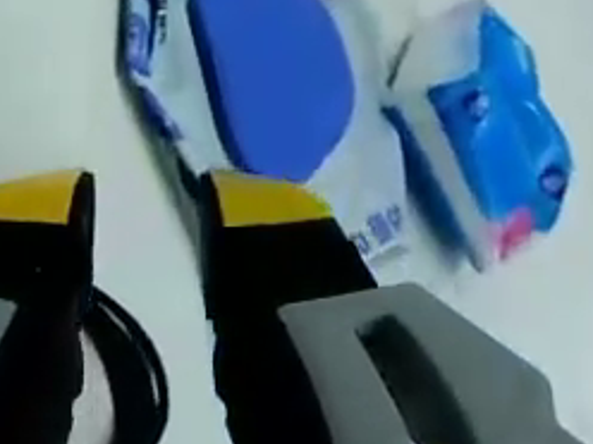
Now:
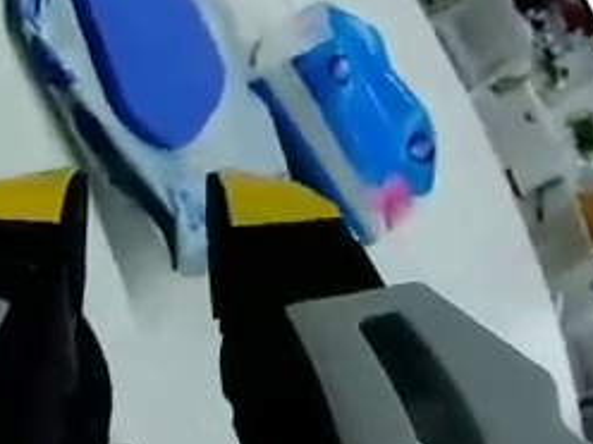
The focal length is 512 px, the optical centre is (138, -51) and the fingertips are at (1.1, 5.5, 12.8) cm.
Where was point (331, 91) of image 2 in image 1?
[464, 128]
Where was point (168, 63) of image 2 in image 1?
[292, 94]
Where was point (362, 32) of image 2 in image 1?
[514, 49]
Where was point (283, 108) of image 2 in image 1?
[414, 138]
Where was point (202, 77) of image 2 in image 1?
[328, 106]
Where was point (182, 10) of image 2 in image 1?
[316, 27]
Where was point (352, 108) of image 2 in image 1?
[485, 144]
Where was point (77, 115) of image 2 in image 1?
[183, 174]
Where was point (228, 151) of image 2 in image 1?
[345, 187]
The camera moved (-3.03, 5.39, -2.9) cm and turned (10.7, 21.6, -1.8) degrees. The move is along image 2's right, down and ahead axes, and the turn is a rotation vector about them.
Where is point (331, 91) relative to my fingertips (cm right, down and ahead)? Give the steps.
Same point in image 1: (464, 128)
Lens distortion: too large to triangulate
Depth by eye ≈ 26.5 cm
Right of the camera ≈ 10.8 cm
Down from the camera ≈ 8.0 cm
Offset = (right, down, depth) - fingertips = (10.8, 8.0, 26.5) - (1.1, 5.5, 12.8) = (9.7, 2.5, 13.7) cm
Between the fingers? no
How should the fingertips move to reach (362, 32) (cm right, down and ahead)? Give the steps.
Same point in image 1: (514, 49)
Lens distortion: too large to triangulate
Depth by eye ≈ 29.3 cm
Right of the camera ≈ 13.9 cm
Down from the camera ≈ 5.2 cm
Offset = (right, down, depth) - fingertips = (13.9, 5.2, 29.3) - (1.1, 5.5, 12.8) = (12.8, -0.3, 16.5) cm
Between the fingers? no
